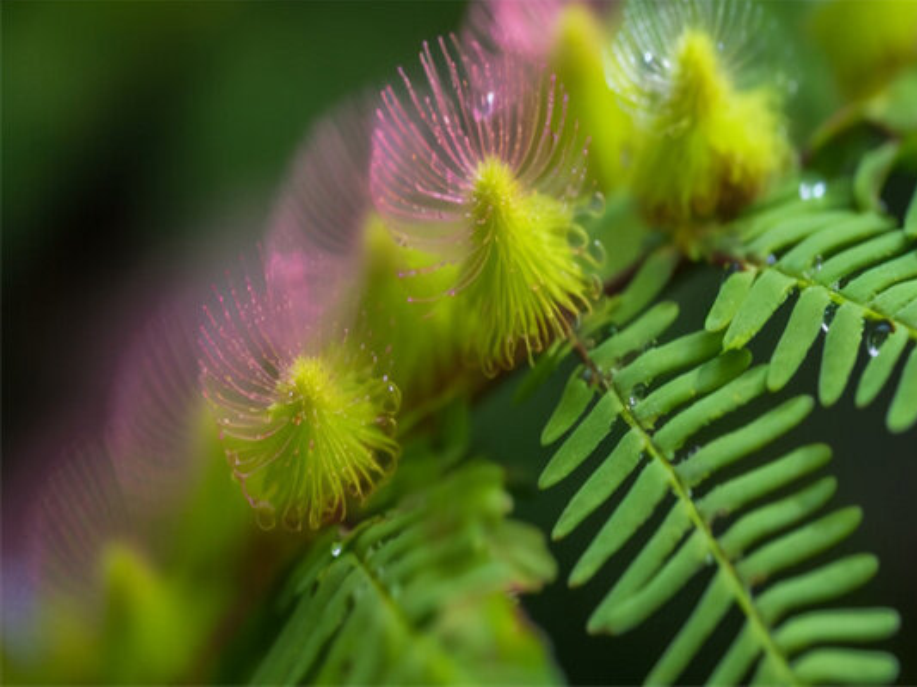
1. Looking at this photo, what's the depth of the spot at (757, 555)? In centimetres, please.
~12.1 cm
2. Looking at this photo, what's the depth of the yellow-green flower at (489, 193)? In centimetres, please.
~13.5 cm
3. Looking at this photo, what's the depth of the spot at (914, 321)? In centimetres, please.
~13.2 cm
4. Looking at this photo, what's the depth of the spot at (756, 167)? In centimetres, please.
~15.8 cm
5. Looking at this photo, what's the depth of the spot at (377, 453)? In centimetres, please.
~14.4 cm
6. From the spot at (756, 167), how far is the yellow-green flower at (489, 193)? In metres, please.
~0.035 m
